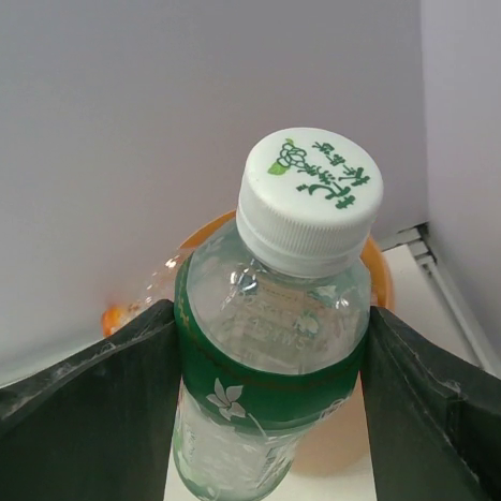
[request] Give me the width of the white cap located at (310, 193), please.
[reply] approximately 2.9 centimetres
